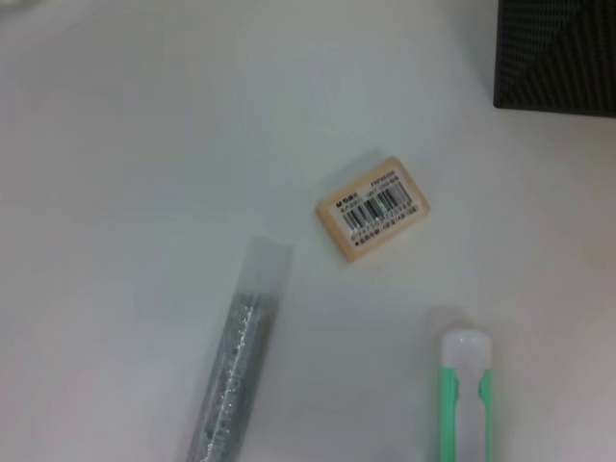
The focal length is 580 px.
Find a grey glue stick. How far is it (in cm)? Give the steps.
Position in the image: (234, 377)
Edge pixels: (218, 347), (264, 361)
Size in the image = sqrt((264 - 218)**2 + (361 - 347)**2) = 48 px
Actual size ~ 1.5 cm
Depth = focal length * actual size / size in the image = 580 * 1.5 / 48 = 18.1 cm
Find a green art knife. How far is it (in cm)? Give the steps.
Position in the image: (464, 397)
Edge pixels: (439, 394), (492, 395)
Size in the image = sqrt((492 - 439)**2 + (395 - 394)**2) = 53 px
Actual size ~ 1.6 cm
Depth = focal length * actual size / size in the image = 580 * 1.6 / 53 = 17.5 cm
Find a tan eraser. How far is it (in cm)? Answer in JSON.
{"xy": [372, 206], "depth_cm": 18.7}
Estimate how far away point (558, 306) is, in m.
0.196
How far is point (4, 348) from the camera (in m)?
0.188
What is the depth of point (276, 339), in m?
0.191
